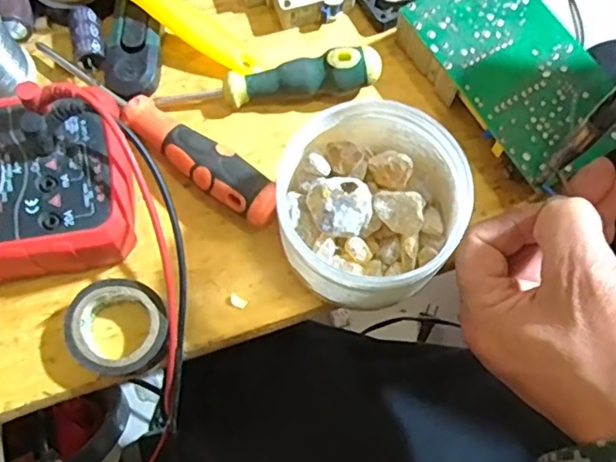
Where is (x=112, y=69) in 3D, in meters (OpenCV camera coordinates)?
(-0.107, -0.089, 0.319)

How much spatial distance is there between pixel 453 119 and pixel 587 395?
0.165 m

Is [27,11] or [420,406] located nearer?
[27,11]

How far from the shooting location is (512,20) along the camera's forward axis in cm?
31.4

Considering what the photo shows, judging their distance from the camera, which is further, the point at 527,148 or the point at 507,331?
the point at 527,148

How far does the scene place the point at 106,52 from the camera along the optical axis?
324 mm

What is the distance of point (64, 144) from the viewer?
0.279 m

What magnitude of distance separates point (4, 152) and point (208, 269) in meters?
0.111

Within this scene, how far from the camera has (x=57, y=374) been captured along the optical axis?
282mm

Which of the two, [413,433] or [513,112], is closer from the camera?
[513,112]

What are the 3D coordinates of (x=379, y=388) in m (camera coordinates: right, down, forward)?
(0.050, 0.110, 0.408)

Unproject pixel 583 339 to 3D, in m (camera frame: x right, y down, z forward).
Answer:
(0.106, 0.042, 0.225)

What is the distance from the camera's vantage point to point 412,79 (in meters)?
0.337

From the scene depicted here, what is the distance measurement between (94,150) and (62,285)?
0.070 meters

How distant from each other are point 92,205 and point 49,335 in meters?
0.072

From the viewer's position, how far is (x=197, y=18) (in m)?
0.329

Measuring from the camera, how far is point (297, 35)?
34.7 centimetres

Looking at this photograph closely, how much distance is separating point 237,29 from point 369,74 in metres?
0.088

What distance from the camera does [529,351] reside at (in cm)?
23.8

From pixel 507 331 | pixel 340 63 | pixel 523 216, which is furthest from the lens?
pixel 340 63

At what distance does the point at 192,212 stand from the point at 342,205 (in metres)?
0.086

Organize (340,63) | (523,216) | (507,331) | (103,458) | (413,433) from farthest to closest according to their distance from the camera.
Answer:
(103,458), (413,433), (340,63), (523,216), (507,331)

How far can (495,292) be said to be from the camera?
0.860 feet
